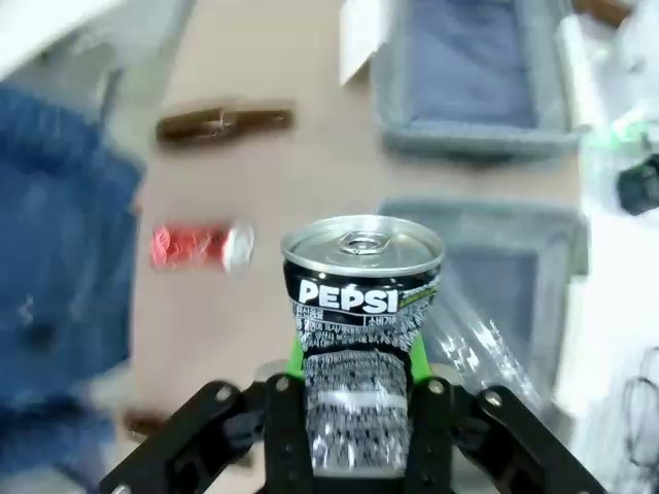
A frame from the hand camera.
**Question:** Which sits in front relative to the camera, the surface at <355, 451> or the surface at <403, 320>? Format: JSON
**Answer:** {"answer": "surface at <355, 451>"}

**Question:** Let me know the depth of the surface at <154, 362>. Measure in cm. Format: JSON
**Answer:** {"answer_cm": 44.2}

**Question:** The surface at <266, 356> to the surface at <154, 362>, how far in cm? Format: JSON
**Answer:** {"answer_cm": 15.4}

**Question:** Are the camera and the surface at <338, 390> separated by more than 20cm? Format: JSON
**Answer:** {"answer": false}

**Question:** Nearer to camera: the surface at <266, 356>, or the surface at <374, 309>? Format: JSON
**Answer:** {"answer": "surface at <374, 309>"}

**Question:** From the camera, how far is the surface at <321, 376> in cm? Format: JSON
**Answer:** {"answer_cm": 10.9}

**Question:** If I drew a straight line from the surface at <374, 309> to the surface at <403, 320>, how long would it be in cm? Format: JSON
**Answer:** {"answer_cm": 1.1}

